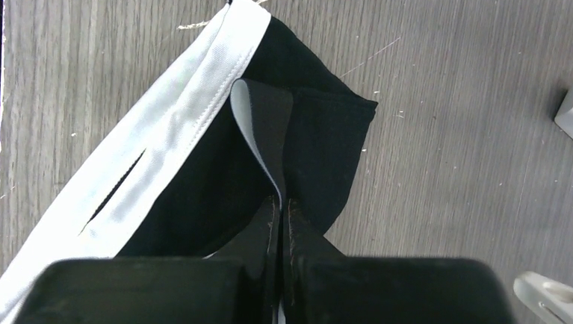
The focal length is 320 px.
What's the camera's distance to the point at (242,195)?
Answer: Around 16.2 centimetres.
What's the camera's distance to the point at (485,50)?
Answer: Around 21.7 centimetres.
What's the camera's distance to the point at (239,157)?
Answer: Around 15.8 centimetres.
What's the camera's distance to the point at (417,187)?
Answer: Around 21.2 centimetres.
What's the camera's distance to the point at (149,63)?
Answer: Around 14.1 centimetres.
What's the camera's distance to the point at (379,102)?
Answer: Around 19.1 centimetres.
